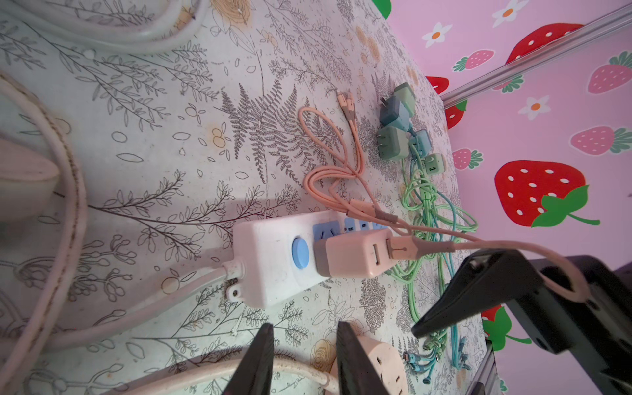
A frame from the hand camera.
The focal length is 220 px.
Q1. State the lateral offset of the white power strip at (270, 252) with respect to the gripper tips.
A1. 2.1 centimeters to the left

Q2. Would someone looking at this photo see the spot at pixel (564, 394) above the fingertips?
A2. no

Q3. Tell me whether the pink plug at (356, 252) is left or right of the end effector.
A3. right

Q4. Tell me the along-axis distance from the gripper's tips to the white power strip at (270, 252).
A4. about 5.2 centimeters

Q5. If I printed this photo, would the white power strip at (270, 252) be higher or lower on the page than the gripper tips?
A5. higher

